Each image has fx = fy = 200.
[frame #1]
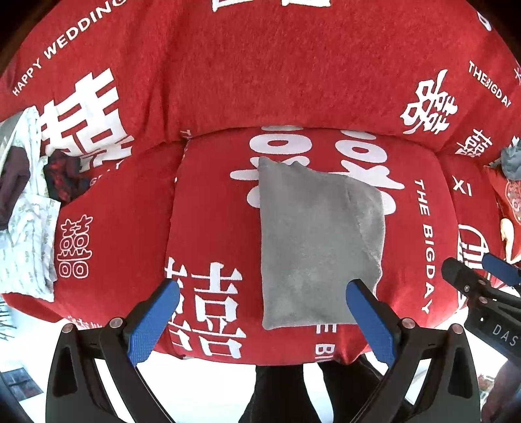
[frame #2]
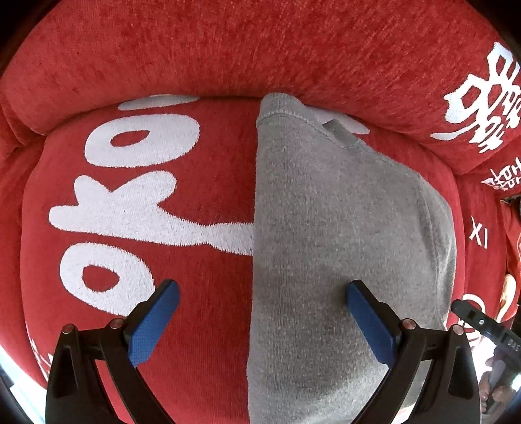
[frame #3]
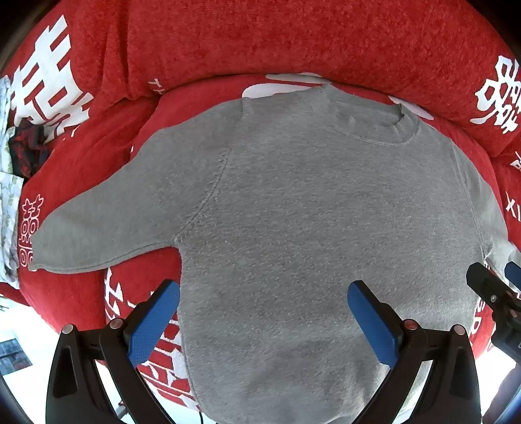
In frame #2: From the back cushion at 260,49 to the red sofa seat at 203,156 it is 103 mm.
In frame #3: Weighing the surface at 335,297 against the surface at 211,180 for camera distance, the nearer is the surface at 335,297.
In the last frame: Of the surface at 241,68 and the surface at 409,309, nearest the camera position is the surface at 409,309.
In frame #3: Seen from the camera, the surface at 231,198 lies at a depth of 184 mm.
